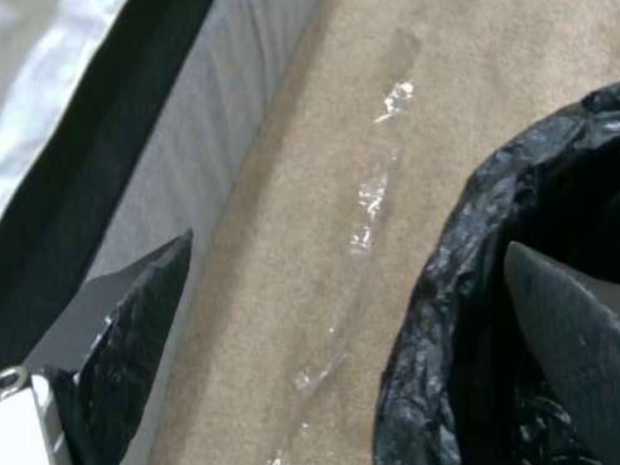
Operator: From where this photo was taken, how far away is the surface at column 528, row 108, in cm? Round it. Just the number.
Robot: 55
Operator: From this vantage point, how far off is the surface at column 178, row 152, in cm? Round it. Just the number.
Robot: 46
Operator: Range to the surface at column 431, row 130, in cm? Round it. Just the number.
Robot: 56
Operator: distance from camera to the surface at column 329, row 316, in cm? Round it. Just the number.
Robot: 49
